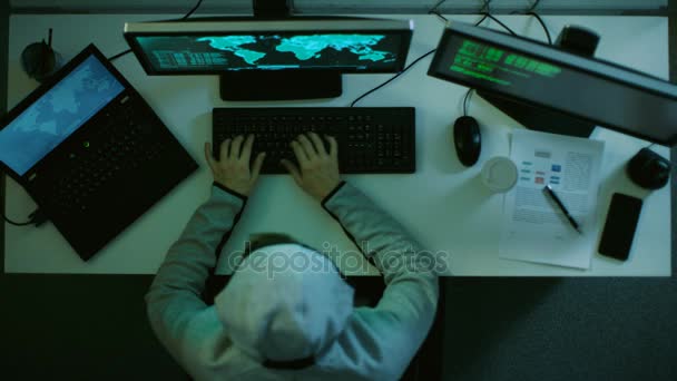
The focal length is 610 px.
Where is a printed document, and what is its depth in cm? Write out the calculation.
Location: (540, 209)
Opposite edges: (545, 262), (559, 135)
Apparent size = √((559 - 545)² + (262 - 135)²) = 128 px
Physical size ≈ 28.0 cm
Distance from the camera = focal length × physical size / apparent size = 610 × 28.0 / 128 = 133.4 cm
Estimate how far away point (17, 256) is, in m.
1.325
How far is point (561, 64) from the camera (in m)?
1.084
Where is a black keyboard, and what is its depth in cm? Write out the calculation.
Location: (341, 123)
Opposite edges: (214, 125), (414, 140)
Apparent size = √((414 - 214)² + (140 - 125)²) = 201 px
Physical size ≈ 44.1 cm
Distance from the camera = focal length × physical size / apparent size = 610 × 44.1 / 201 = 133.8 cm
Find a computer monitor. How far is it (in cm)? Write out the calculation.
Location: (272, 52)
Opposite edges: (134, 52), (405, 52)
Apparent size = 405 - 134 = 271 px
Physical size ≈ 53.1 cm
Distance from the camera = focal length × physical size / apparent size = 610 × 53.1 / 271 = 119.5 cm
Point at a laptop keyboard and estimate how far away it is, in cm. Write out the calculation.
Location: (107, 156)
Opposite edges: (58, 204), (144, 118)
Apparent size = √((144 - 58)² + (204 - 118)²) = 122 px
Physical size ≈ 26.1 cm
Distance from the camera = focal length × physical size / apparent size = 610 × 26.1 / 122 = 130.5 cm
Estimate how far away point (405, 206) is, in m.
1.342
